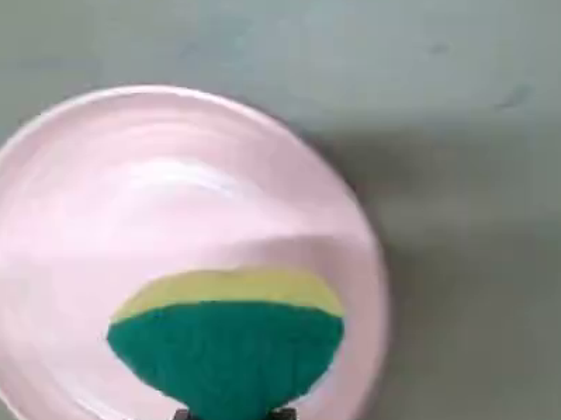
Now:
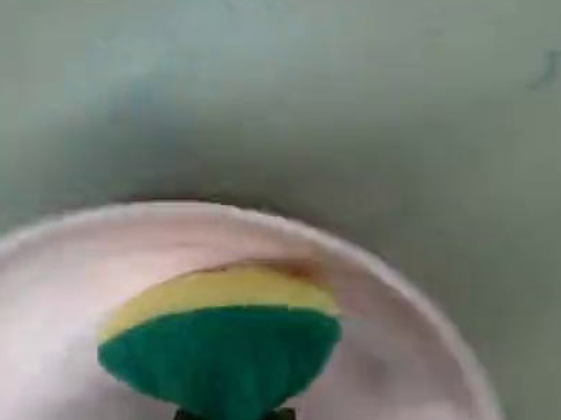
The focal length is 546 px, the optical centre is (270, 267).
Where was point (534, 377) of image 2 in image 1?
[434, 312]
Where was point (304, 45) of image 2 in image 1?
[348, 26]
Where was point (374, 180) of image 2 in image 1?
[365, 133]
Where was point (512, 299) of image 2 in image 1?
[435, 251]
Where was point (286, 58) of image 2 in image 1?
[333, 31]
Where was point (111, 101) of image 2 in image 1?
[213, 24]
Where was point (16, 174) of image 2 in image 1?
[140, 51]
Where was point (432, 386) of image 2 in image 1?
[353, 283]
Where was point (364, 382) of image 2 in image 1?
[312, 266]
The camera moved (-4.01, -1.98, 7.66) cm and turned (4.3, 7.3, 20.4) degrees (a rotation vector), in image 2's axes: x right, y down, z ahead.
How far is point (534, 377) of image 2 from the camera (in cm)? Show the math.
In image 1: (434, 312)
Lens distortion: small
Without the rotation = (434, 312) rotated by (-4.3, -7.3, -20.4) degrees = (375, 304)
Parallax in x = 375 - 534 = -159 px
Pixels from centre = 375 - 270 = 105 px
Depth = (focal length * move right - pixels from centre * move ahead) / parallax = (546 * (-4.01) - 105 * 7.66) / (-159) = (-2189.46 - 804.3) / (-159) = -2993.76 / (-159) = 18.8 cm
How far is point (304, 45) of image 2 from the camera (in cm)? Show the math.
In image 1: (348, 26)
Lens distortion: small
Without the rotation = (348, 26) rotated by (-4.3, -7.3, -20.4) degrees = (199, 73)
Parallax in x = 199 - 304 = -105 px
Pixels from centre = 199 - 270 = -71 px
Depth = (focal length * move right - pixels from centre * move ahead) / parallax = (546 * (-4.01) - (-71) * 7.66) / (-105) = (-2189.46 - (-543.86)) / (-105) = -1645.6 / (-105) = 15.7 cm
